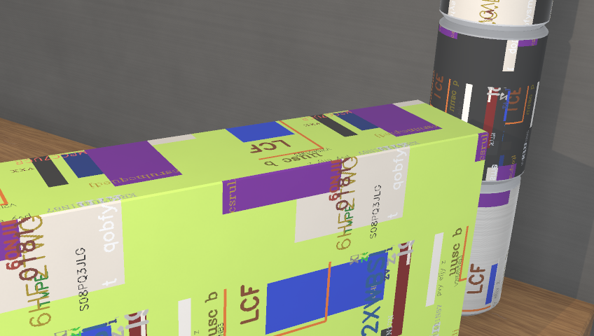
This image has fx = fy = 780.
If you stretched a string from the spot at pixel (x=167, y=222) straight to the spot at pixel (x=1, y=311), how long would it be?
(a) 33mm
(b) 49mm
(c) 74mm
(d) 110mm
c
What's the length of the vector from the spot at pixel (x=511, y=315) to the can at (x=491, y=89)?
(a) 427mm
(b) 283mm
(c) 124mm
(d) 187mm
d
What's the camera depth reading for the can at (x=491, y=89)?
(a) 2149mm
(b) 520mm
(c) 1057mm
b
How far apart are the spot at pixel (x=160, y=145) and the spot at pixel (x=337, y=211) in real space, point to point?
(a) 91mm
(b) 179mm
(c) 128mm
a
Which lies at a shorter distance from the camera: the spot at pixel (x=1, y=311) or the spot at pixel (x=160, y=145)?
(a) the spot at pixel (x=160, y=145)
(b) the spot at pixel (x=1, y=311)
b
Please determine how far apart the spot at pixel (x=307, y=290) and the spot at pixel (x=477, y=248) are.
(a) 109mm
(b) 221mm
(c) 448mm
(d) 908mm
b
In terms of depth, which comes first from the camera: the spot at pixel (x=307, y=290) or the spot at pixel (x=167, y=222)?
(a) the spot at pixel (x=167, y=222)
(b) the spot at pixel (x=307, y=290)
a
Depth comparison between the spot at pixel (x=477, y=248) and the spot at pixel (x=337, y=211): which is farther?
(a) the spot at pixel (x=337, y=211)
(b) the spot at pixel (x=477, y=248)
b
